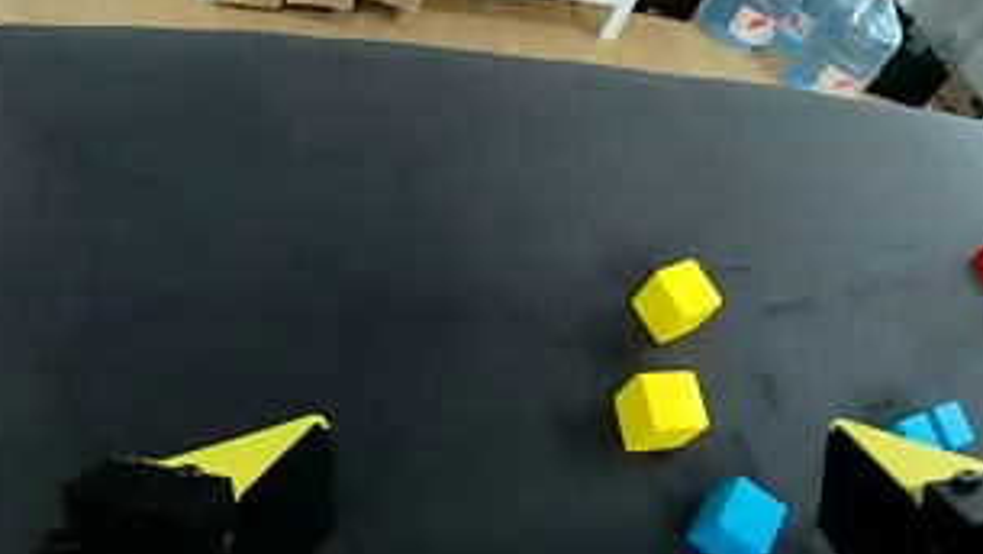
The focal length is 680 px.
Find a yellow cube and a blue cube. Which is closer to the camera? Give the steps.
Yellow cube: at (662, 417), depth: about 29.1 cm
Blue cube: at (733, 529), depth: about 26.4 cm
Depths: 26.4 < 29.1
Answer: blue cube
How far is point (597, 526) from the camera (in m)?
0.273
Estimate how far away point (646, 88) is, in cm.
50.8
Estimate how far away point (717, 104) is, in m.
0.535
